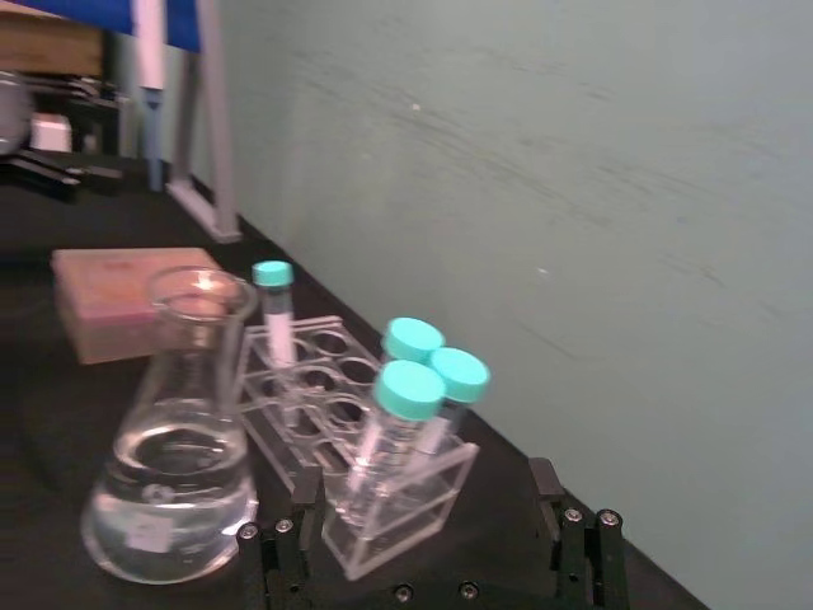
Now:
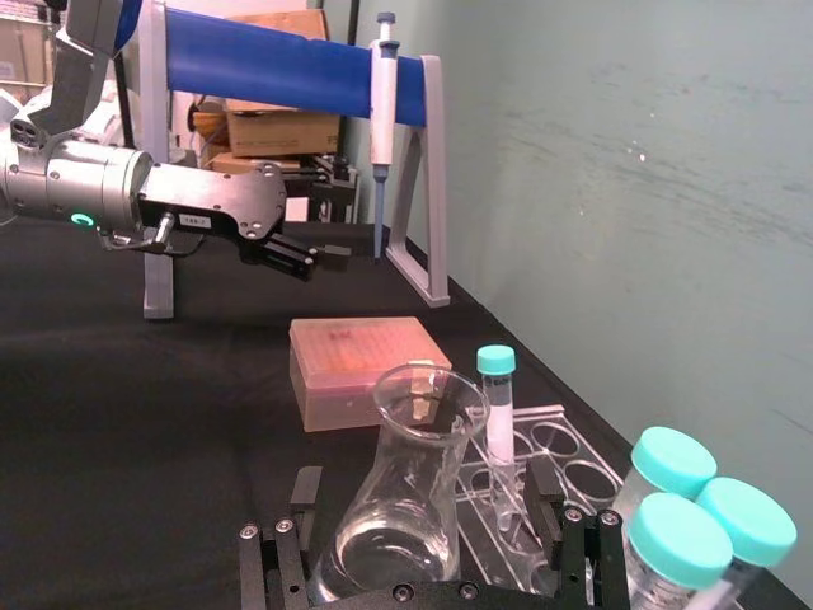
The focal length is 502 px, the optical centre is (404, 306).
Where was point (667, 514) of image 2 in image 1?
[401, 373]
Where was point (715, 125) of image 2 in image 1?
[471, 82]
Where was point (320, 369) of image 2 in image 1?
[95, 298]
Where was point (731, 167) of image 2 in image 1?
[482, 120]
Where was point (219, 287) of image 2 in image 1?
out of view
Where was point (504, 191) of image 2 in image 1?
[295, 132]
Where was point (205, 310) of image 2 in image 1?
out of view
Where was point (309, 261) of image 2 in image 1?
[70, 181]
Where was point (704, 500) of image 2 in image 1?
[430, 362]
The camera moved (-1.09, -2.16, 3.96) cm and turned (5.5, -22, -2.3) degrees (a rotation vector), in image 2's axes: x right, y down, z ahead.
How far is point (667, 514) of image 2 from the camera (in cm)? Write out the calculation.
In image 1: (401, 373)
Lens distortion: small
With the camera's turn undone = (401, 373) rotated by (-5.5, 22, 2.3) degrees = (601, 434)
Shift in y = 434 - 514 = -80 px
Pixels from centre = 434 - 306 = 128 px
Depth = (focal length * move down - pixels from centre * move ahead) / shift = (502 * (-2.16) - 128 * 3.96) / (-80) = (-1084.32 - 506.88) / (-80) = -1591.2 / (-80) = 19.9 cm
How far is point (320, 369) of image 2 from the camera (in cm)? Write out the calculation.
In image 1: (95, 298)
Lens distortion: small
With the camera's turn undone = (95, 298) rotated by (-5.5, 22, 2.3) degrees = (318, 337)
Shift in y = 337 - 369 = -32 px
Pixels from centre = 337 - 306 = 31 px
Depth = (focal length * move down - pixels from centre * move ahead) / shift = (502 * (-2.16) - 31 * 3.96) / (-32) = (-1084.32 - 122.76) / (-32) = -1207.08 / (-32) = 37.7 cm
